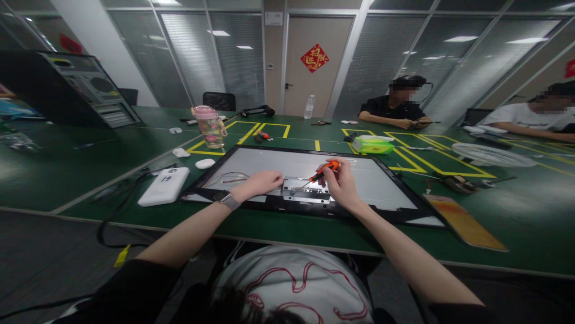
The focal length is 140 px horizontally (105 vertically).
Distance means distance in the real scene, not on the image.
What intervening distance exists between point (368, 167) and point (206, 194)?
0.541m

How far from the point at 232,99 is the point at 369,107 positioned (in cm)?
158.7

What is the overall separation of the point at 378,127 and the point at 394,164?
0.690 metres

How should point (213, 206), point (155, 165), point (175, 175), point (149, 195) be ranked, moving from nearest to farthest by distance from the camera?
point (213, 206) → point (149, 195) → point (175, 175) → point (155, 165)

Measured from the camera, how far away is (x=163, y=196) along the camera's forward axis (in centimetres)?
33.0

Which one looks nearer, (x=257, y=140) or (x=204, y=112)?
(x=204, y=112)

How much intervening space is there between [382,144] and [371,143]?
0.157 ft

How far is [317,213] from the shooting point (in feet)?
1.040

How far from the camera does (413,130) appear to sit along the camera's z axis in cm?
109.2

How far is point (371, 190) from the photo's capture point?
405 millimetres

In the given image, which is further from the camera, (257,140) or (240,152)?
(257,140)

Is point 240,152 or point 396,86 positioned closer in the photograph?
point 240,152

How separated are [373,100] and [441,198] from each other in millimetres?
1412

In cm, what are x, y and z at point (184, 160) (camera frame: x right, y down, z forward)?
(-37.5, 1.9, 51.9)

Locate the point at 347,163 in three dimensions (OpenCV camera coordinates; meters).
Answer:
(0.129, 0.019, 0.278)

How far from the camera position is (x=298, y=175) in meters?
0.428

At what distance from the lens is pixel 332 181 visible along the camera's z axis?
278 millimetres

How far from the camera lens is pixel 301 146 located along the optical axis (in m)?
0.654

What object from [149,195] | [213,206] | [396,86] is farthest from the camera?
[396,86]

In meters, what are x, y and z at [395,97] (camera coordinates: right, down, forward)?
(1.051, -0.732, 1.292)

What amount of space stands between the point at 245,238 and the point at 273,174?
0.189 m

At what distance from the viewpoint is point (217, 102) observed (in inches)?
68.92

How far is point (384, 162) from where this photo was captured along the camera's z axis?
0.554 metres
